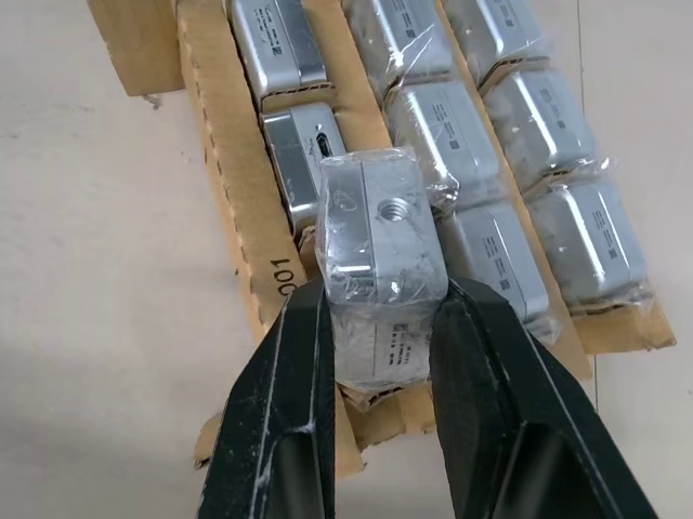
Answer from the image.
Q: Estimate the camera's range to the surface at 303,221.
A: 5.0 inches
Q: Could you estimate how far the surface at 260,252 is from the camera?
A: 5.0 inches
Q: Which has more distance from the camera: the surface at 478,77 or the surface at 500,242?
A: The surface at 478,77
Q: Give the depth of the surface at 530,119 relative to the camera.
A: 6.0 inches
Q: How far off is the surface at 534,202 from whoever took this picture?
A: 6.0 inches
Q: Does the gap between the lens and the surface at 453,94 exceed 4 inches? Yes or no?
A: Yes
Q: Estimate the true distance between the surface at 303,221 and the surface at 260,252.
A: 0.6 inches
